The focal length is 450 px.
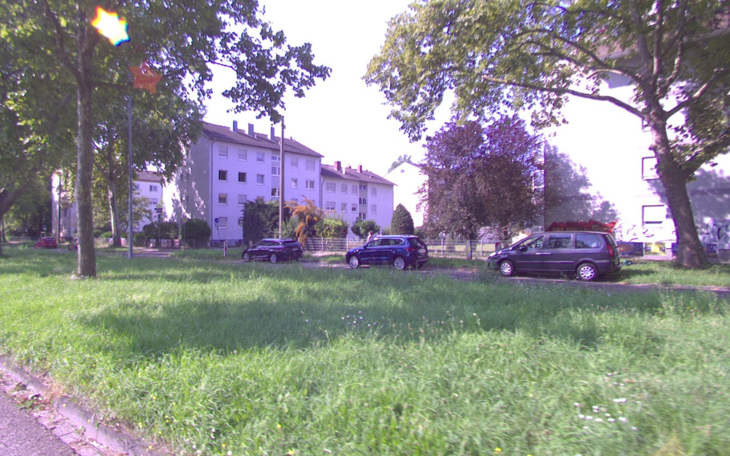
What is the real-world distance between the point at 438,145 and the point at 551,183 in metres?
7.85

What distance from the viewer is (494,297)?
721 centimetres

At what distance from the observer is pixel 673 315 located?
6199mm

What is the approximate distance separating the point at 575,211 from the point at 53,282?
1139 inches

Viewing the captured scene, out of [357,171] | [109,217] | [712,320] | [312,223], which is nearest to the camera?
[712,320]

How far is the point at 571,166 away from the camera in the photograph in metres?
30.1

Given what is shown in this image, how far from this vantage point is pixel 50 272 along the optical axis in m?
11.6

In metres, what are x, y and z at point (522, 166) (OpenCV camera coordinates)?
(9.77, -3.78, 29.21)

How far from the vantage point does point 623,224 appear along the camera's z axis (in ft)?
92.8

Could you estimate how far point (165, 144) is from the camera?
43076mm

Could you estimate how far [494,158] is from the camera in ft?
92.0

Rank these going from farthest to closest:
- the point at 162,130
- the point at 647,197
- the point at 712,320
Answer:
the point at 162,130
the point at 647,197
the point at 712,320

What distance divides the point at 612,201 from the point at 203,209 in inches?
1630

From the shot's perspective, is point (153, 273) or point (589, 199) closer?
point (153, 273)

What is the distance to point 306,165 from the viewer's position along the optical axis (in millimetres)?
63389

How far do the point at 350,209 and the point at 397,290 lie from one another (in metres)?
63.0

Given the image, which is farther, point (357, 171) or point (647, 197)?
point (357, 171)

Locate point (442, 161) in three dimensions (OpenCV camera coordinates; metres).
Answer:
(5.14, -4.37, 30.98)

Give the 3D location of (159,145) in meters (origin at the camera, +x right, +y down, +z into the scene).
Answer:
(-19.25, -7.53, 40.95)

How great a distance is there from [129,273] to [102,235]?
57.1 metres

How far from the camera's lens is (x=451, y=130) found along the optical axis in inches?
1149

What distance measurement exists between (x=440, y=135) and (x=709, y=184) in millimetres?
14441

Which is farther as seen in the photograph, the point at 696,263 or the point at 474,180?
the point at 474,180
